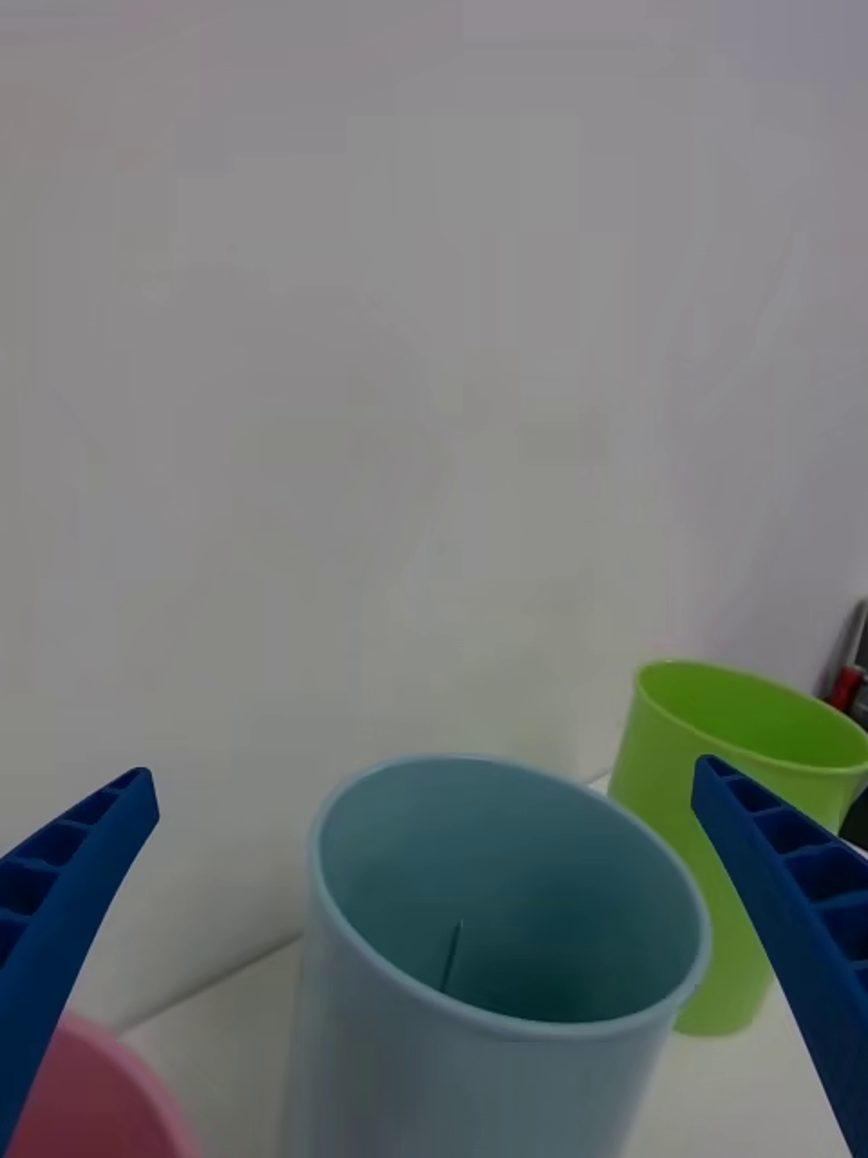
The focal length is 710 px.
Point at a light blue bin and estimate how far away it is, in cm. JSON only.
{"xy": [498, 958], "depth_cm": 38.7}
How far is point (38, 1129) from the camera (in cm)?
19.8
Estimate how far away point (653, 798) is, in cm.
48.4
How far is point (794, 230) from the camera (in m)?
0.69
